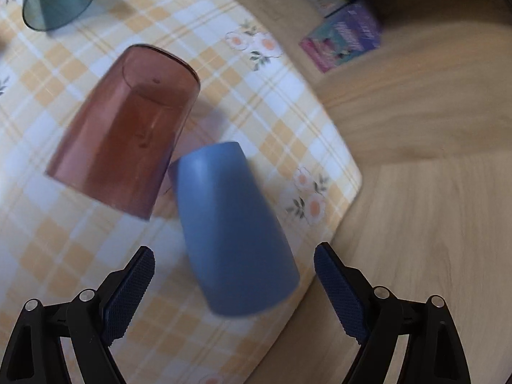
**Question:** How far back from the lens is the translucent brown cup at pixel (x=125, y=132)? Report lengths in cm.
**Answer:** 9.4 cm

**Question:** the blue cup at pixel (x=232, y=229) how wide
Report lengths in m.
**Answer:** 0.061 m

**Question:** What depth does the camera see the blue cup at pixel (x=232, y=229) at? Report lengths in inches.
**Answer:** 4.9 in

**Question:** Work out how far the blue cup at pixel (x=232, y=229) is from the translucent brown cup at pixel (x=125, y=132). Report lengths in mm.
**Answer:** 77 mm

